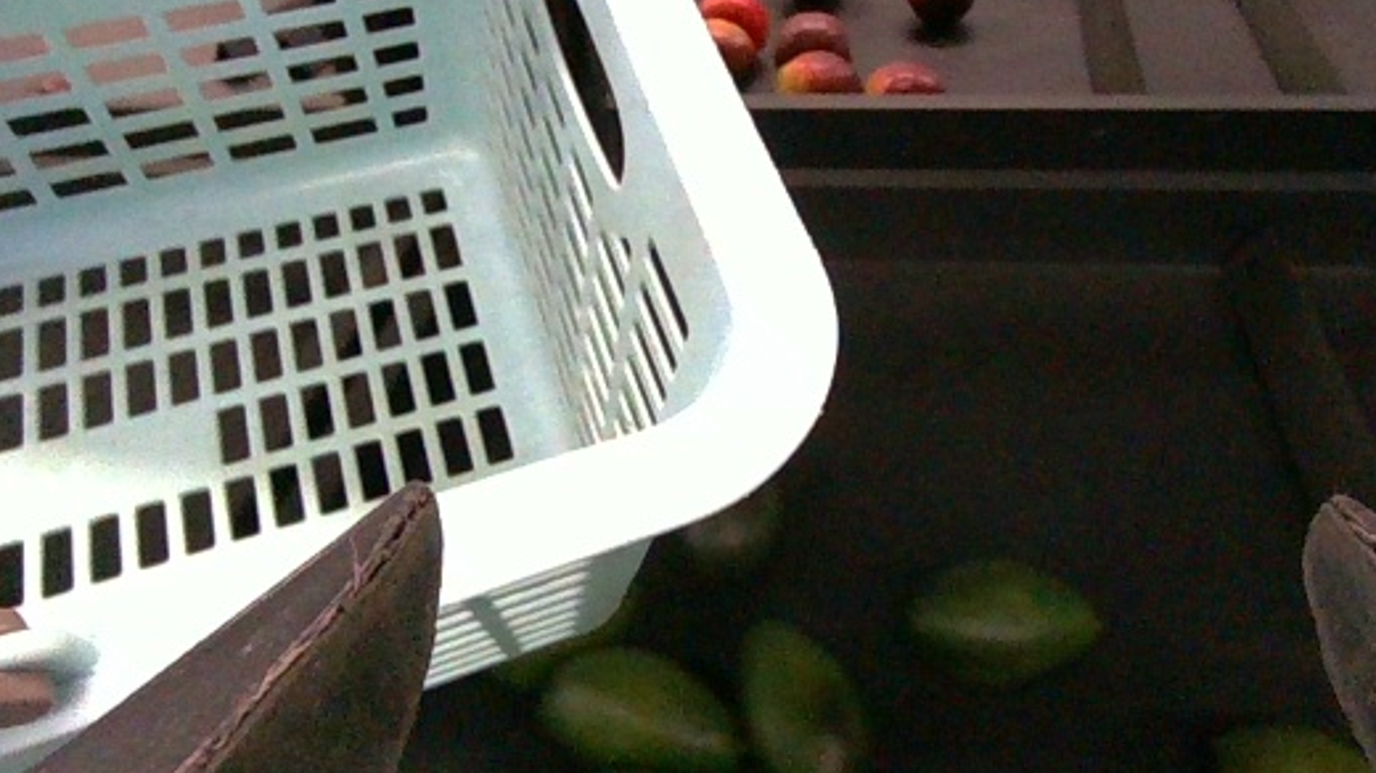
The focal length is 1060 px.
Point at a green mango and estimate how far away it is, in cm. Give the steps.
Position in the image: (1001, 620)
Edge pixels: (949, 569), (1048, 668)
Size in the image = sqrt((1048 - 949)^2 + (668 - 569)^2) = 140 px
Actual size: about 6.3 cm
Depth = focal length * actual size / size in the image = 1060 * 6.3 / 140 = 47.7 cm
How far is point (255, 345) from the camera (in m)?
0.380
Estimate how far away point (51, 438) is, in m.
0.358
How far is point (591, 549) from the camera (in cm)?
15.1
